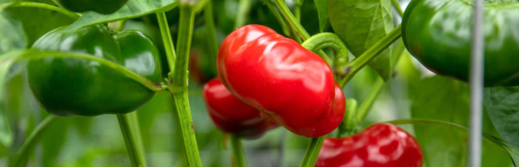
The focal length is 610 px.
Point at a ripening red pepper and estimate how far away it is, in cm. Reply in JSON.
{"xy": [281, 80], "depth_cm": 29.9}
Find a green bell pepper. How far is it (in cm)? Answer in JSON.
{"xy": [90, 75], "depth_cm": 31.9}
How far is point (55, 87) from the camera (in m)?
0.32
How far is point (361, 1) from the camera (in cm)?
34.3
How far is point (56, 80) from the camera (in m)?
0.32
